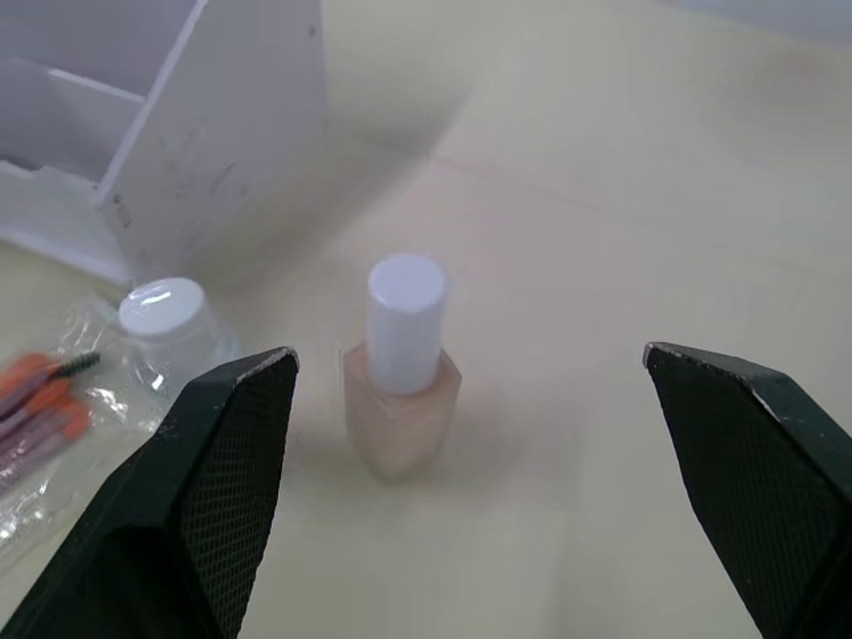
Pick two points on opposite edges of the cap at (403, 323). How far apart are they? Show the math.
Real size: about 2.1 cm
Endpoints: (367, 322), (439, 325)
Apparent size = sqrt((439 - 367)^2 + (325 - 322)^2) = 72 px
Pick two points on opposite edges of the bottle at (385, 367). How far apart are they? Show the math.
Real size: about 3.9 cm
Endpoints: (344, 367), (455, 367)
Apparent size = 455 - 344 = 111 px
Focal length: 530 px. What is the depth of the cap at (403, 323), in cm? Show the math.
Distance from the camera = focal length * real size / apparent size = 530 * 2.1 / 72 = 15.5 cm
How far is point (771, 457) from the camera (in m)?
0.066
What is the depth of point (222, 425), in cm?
6.6
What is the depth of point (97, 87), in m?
0.248
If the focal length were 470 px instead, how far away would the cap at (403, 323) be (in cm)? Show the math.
Distance from the camera = focal length * real size / apparent size = 470 * 2.1 / 72 = 13.7 cm
